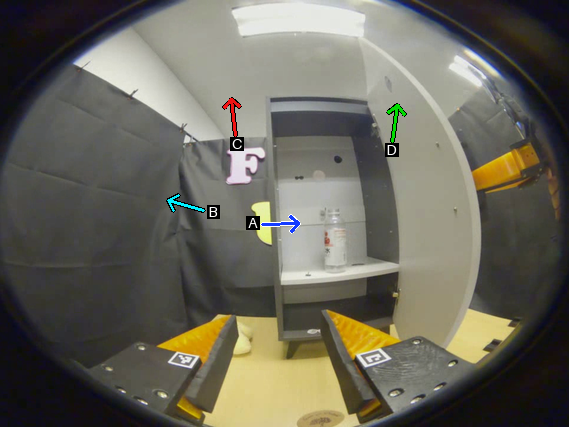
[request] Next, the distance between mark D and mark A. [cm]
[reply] around 58.8 cm
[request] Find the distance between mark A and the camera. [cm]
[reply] around 74.0 cm
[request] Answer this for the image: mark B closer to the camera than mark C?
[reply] yes
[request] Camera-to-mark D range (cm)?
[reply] around 36.0 cm
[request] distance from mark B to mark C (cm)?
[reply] around 206.8 cm
